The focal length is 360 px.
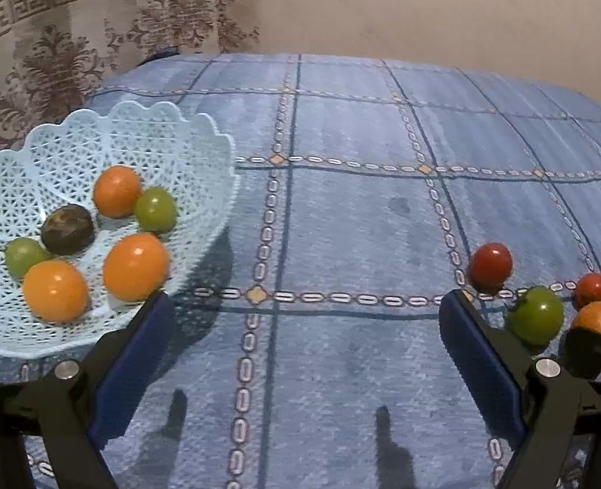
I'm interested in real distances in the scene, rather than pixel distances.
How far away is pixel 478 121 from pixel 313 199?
23.7 centimetres

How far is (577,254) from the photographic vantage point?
0.743 ft

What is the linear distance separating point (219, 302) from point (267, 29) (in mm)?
1071

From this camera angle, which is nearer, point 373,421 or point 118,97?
point 373,421

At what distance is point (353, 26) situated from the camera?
96.5 centimetres

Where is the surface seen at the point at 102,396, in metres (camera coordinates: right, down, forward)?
(-0.043, 0.035, 0.066)

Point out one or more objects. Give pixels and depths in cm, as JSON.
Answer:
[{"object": "red tomato", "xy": [490, 265], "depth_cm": 20.1}, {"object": "light-blue lattice basket", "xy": [17, 178], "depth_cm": 21.7}]

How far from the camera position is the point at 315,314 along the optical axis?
0.199 metres

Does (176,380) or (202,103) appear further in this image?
(202,103)

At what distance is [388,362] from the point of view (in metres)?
0.181

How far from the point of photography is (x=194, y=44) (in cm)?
62.8

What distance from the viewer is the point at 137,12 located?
0.462 metres

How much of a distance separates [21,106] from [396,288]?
354 mm

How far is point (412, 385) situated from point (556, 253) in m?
0.165

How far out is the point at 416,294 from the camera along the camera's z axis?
0.211 m

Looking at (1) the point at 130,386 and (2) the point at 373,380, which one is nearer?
(1) the point at 130,386

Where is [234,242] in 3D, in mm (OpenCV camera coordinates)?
(-43, -1, 234)

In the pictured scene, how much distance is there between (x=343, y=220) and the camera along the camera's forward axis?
0.817 ft
